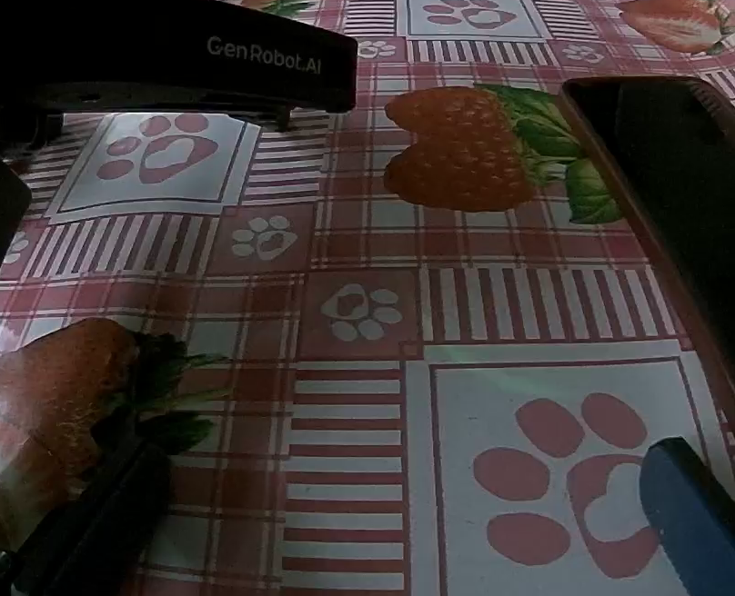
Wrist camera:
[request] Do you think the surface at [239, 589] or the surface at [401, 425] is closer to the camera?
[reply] The surface at [239, 589]
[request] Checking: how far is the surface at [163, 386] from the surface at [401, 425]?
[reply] 5.9 centimeters
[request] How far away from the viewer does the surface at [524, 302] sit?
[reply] 14.1 centimeters
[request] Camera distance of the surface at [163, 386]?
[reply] 13.0 centimeters
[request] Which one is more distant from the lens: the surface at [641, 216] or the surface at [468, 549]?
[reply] The surface at [641, 216]
